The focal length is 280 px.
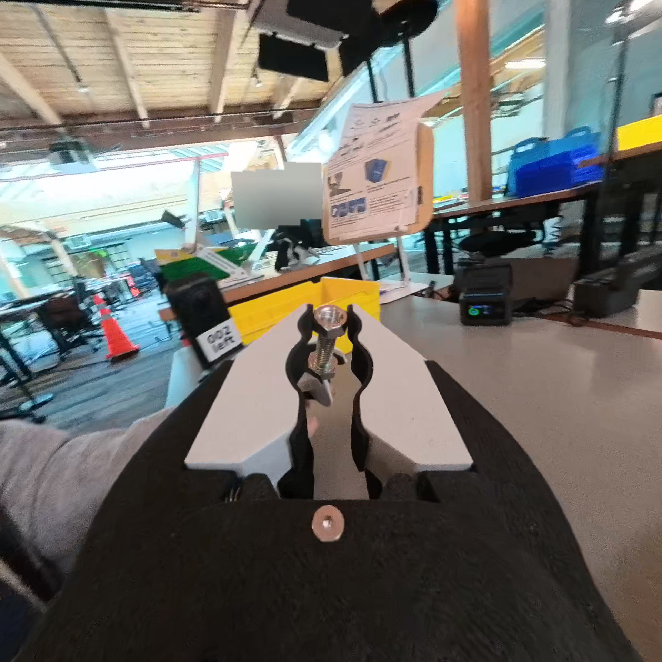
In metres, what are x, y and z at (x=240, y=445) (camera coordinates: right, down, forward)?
(-0.022, 0.028, 0.068)

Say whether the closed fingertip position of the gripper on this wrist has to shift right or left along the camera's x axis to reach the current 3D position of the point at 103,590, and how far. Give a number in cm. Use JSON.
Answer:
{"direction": "left", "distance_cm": 3.7}

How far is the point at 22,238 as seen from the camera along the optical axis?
498.6 centimetres

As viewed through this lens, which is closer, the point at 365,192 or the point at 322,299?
the point at 322,299

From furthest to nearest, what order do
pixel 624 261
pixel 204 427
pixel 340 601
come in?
pixel 624 261 → pixel 204 427 → pixel 340 601

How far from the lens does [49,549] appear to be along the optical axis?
218 millimetres

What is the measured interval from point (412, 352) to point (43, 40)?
17.444 feet

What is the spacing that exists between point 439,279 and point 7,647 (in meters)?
0.87

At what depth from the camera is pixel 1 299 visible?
4473mm

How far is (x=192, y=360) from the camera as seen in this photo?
627mm

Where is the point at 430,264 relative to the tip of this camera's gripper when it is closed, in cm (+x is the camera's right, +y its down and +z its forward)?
(84.9, -55.5, 222.4)

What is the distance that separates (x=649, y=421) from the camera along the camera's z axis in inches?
9.40

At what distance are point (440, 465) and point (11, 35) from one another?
5.31 m

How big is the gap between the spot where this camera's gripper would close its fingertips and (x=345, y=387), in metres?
0.26

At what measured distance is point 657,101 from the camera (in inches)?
62.54

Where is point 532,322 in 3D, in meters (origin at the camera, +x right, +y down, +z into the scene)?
(0.319, -0.013, 0.440)

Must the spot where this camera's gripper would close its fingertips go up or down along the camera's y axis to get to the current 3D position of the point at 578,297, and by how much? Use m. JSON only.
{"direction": "up", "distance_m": 0.038}

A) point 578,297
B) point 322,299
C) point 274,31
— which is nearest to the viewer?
point 578,297

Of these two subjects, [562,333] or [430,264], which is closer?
[562,333]

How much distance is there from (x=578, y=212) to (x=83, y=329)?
6544 mm

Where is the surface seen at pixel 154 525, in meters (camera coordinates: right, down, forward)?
(-0.034, 0.037, 0.053)

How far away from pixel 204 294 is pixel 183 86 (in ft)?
20.16

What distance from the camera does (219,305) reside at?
0.859 ft

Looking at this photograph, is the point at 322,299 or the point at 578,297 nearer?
the point at 578,297

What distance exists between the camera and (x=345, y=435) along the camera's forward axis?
0.994 ft

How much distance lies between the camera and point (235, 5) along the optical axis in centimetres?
274.6

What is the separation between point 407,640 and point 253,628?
2.1 cm
